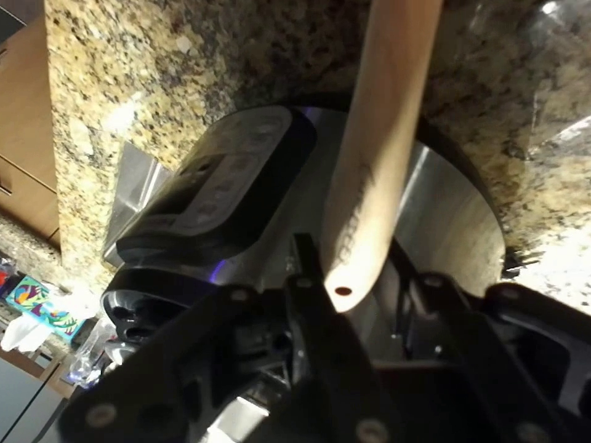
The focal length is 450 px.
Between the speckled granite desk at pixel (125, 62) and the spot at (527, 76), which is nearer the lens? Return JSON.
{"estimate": "spot at (527, 76)"}
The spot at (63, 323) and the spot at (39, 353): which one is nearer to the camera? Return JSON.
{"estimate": "spot at (63, 323)"}
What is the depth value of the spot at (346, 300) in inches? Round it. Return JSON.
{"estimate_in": 6}
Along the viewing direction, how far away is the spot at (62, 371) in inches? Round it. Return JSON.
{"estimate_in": 87}
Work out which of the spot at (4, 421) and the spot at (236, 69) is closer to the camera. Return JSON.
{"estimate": "spot at (236, 69)"}
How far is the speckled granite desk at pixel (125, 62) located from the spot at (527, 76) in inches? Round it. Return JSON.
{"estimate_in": 12}
